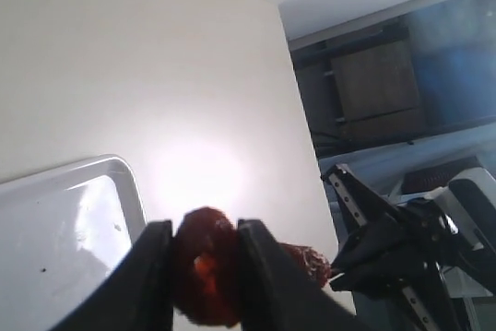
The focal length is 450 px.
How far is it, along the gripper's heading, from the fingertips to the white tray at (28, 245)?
About 17.8 cm
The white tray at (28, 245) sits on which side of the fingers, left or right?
Left
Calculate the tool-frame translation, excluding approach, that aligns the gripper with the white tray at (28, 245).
Left by 12.4 cm, down by 11.9 cm
